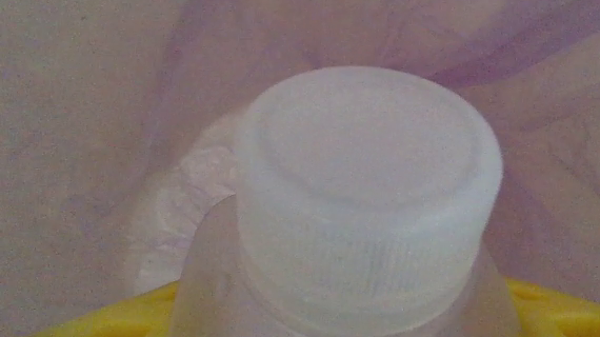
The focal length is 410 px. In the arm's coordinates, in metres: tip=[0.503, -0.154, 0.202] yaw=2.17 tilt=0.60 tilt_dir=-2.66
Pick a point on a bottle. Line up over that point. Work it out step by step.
Bottle: pixel (344, 280)
Spot straight below the gripper: (347, 302)
Gap right in the picture ≈ -0.003 m
Gap up in the picture ≈ 0.010 m
Picture right, in the arm's axes = (cos(yaw), sin(yaw)) = (cos(2.17), sin(2.17)) = (-0.564, 0.826)
Picture up, in the arm's axes = (-sin(yaw), cos(yaw)) = (-0.826, -0.564)
Move = gap right · picture right + gap up · picture up = -0.003 · (-0.564, 0.826) + 0.010 · (-0.826, -0.564) = (-0.007, -0.008) m
New position = tip + move = (0.503, -0.154) + (-0.007, -0.008) = (0.496, -0.162) m
Distance to move = √((-0.007)² + (-0.008)²) = 0.011 m
Lined up to begin with (within 0.02 m)? 0.011 < 0.02, so yes
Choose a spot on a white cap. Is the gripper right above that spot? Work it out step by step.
White cap: pixel (371, 173)
Spot straight below the gripper: (347, 302)
Gap right in the picture ≈ 0.001 m
Gap up in the picture ≈ 0.026 m
Picture right, in the arm's axes = (cos(yaw), sin(yaw)) = (cos(2.17), sin(2.17)) = (-0.564, 0.826)
Picture up, in the arm's axes = (-sin(yaw), cos(yaw)) = (-0.826, -0.564)
Move = gap right · picture right + gap up · picture up = 0.001 · (-0.564, 0.826) + 0.026 · (-0.826, -0.564) = (-0.022, -0.014) m
New position = tip + move = (0.503, -0.154) + (-0.022, -0.014) = (0.481, -0.168) m
Distance to move = √((-0.022)² + (-0.014)²) = 0.026 m
Lined up (within 0.02 m)? 0.026 ≥ 0.02, so no
